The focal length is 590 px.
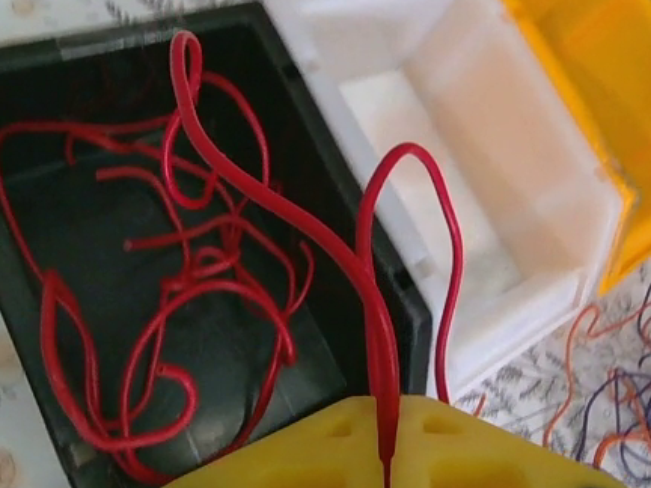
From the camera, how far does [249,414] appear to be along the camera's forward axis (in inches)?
9.88

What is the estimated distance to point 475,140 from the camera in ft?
1.023

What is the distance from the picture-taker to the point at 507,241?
0.321 meters

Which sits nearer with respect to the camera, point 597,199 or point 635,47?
point 597,199

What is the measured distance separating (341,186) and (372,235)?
0.070ft

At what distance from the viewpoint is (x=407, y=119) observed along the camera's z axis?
13.00 inches

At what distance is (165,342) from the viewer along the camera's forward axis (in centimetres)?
24.9

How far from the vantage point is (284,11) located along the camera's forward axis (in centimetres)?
23.0

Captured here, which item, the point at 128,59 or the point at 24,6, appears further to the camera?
the point at 24,6

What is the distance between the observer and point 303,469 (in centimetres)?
7.4

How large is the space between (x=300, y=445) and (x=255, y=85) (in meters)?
0.184

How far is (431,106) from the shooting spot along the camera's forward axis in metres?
0.331

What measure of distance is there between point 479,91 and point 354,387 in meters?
0.161

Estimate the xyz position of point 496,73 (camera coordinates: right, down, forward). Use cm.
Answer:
(8.5, -8.5, 28.3)

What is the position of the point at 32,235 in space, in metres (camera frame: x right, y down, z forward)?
(-0.117, -0.004, 0.244)

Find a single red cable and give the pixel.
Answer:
(284, 213)

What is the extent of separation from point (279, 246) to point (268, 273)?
13mm

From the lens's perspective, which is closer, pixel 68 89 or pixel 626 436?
pixel 68 89
